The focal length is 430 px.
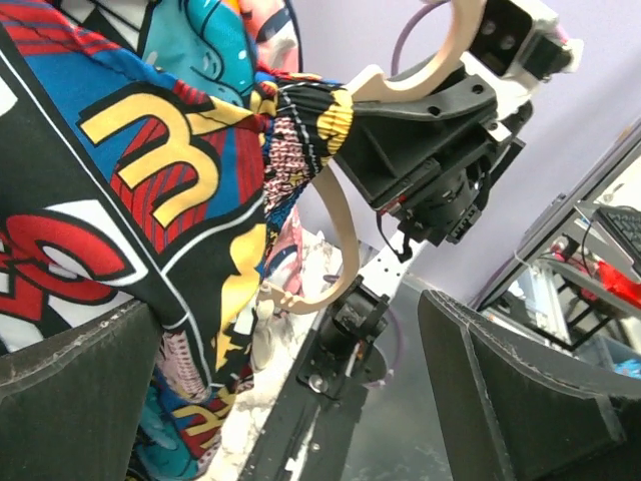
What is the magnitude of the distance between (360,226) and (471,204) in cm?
57.1

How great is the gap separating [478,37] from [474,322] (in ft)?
0.807

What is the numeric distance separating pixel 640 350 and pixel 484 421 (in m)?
3.288

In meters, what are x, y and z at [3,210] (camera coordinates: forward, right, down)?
(0.118, -0.088, -0.008)

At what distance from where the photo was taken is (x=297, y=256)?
636 millimetres

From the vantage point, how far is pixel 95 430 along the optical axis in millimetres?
98

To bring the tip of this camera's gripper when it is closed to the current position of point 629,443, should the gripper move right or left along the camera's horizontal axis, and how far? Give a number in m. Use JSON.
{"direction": "right", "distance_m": 0.048}

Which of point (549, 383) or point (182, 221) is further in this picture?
point (182, 221)

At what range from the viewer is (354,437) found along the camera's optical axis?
61.8 centimetres

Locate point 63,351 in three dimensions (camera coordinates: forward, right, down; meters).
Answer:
(0.089, -0.054, 0.023)

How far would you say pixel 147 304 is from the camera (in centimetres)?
13.2

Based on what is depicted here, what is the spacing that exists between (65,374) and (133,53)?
9.4cm

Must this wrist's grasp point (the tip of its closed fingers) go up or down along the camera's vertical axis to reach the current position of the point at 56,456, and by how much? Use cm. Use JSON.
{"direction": "down", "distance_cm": 2.2}

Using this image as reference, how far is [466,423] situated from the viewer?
106 millimetres

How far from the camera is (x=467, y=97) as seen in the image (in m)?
0.258

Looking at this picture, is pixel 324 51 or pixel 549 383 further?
pixel 324 51

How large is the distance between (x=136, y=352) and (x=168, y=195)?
0.163ft

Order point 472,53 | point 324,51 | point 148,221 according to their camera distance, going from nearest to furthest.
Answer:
point 148,221
point 472,53
point 324,51

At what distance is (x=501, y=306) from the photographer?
1.021 m

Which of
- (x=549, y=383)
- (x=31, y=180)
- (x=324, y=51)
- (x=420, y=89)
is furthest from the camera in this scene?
(x=324, y=51)

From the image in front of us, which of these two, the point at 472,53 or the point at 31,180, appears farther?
the point at 472,53

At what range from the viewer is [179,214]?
143 mm

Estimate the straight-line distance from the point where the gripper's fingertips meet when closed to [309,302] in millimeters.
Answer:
259

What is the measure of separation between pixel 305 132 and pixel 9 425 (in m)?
0.172

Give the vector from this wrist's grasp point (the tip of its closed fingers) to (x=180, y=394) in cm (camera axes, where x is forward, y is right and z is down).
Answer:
(1.9, -4.5, 4.0)

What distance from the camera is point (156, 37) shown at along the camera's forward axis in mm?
134

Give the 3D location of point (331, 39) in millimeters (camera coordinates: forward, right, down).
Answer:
(777, 19, -359)
